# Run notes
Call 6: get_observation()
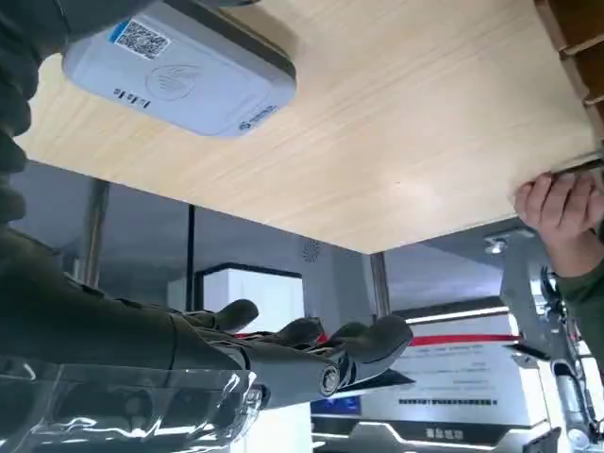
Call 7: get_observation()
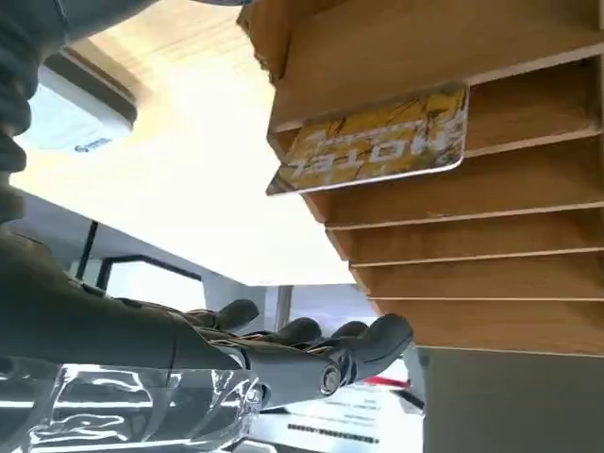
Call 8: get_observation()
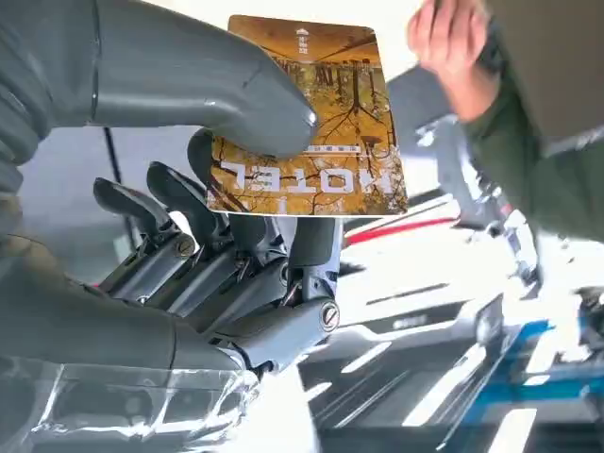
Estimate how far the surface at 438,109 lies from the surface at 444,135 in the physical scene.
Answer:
313 mm
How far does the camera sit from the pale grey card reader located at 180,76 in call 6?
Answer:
234 mm
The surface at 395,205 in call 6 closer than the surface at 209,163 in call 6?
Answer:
no
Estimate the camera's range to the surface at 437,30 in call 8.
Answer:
481 mm
